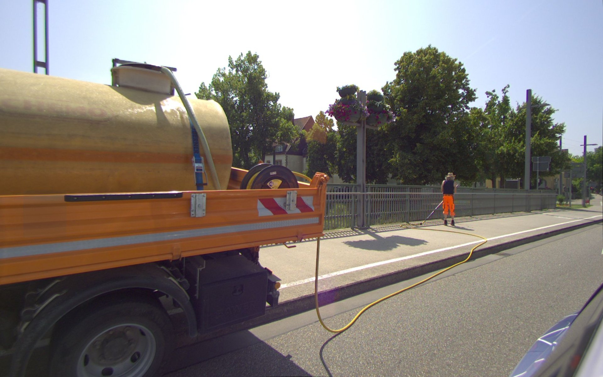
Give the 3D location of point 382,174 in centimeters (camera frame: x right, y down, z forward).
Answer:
(969, -116, 3560)

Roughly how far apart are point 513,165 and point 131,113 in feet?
99.1

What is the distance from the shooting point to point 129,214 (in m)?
1.89

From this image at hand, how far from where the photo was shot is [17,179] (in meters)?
1.90

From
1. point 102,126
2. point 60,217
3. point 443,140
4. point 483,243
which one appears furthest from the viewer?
point 443,140

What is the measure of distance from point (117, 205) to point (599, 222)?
19.3 m

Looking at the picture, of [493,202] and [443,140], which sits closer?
[493,202]

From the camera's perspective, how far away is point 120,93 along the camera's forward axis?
245cm

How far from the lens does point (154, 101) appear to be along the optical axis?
100 inches

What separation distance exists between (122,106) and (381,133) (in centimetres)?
3355

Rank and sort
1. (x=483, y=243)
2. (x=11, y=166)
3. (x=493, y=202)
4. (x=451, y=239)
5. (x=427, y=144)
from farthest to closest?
(x=427, y=144) > (x=493, y=202) > (x=451, y=239) > (x=483, y=243) > (x=11, y=166)

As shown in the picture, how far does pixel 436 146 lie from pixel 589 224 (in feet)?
55.5

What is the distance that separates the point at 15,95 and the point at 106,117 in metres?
0.49

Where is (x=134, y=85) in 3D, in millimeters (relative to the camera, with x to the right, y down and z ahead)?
(-1399, -817, 2679)

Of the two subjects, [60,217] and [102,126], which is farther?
[102,126]

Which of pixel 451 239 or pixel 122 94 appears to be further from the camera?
pixel 451 239

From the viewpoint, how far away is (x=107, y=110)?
2.23m

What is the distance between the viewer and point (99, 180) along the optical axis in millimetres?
2181

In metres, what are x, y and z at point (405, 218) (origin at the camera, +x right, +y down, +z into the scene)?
(3.73, 1.10, 10.70)

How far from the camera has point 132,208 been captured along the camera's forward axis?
190 centimetres

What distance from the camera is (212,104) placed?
2.92 metres

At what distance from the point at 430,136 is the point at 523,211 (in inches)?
496

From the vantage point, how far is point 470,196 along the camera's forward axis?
13.7m
